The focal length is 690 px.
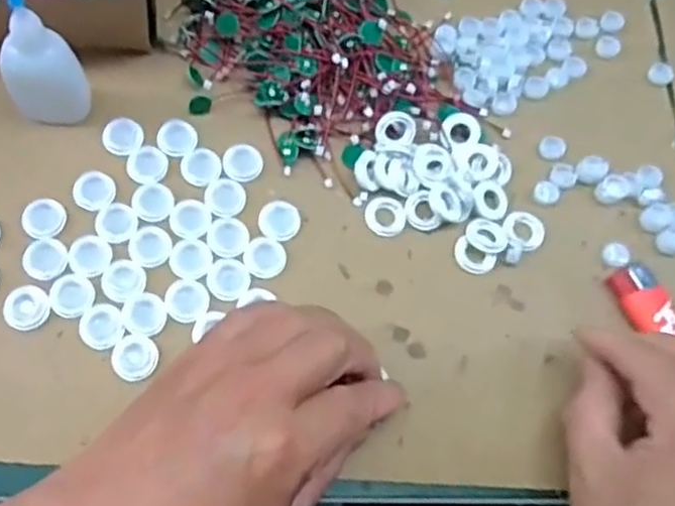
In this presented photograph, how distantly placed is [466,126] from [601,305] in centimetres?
12.5

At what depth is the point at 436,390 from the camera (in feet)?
1.231

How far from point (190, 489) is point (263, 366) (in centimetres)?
5.8

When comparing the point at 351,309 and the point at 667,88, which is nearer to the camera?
the point at 351,309

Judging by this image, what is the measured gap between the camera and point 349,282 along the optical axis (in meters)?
0.384

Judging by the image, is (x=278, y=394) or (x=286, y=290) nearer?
(x=278, y=394)

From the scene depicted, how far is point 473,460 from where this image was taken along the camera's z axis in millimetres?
365

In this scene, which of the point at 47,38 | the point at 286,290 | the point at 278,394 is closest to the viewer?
the point at 278,394

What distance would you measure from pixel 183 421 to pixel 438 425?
0.139 metres

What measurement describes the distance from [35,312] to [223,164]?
0.130m

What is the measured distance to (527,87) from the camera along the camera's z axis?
0.440m

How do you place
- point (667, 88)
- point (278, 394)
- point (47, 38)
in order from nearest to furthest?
point (278, 394), point (47, 38), point (667, 88)

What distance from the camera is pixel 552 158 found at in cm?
42.8

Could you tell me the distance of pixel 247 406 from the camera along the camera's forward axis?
0.955 ft

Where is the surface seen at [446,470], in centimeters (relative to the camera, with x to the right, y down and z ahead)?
(5.3, 10.7, 36.1)

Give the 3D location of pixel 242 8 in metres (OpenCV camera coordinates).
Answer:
(-0.058, -0.151, 0.414)

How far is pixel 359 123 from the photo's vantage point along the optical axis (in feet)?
1.346

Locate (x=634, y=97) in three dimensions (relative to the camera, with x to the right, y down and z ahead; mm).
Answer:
(184, -99, 454)

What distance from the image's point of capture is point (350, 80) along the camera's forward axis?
404 millimetres

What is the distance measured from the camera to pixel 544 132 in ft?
1.424

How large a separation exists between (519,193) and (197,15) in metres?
0.223

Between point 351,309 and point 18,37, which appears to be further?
point 351,309

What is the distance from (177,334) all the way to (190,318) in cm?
1.1
